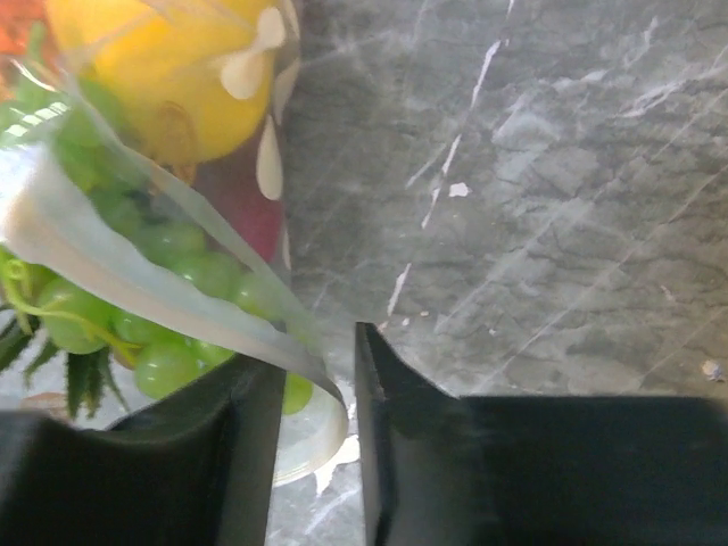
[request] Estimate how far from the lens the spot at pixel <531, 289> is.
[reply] 0.200 meters from the camera.
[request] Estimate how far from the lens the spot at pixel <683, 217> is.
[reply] 0.182 meters from the camera.
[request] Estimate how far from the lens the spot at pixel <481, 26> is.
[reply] 0.208 meters from the camera.
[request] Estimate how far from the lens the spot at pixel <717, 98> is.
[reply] 0.180 meters from the camera.
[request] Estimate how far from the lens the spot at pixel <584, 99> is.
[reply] 0.194 meters from the camera.
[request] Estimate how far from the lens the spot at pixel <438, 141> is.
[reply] 0.213 meters from the camera.
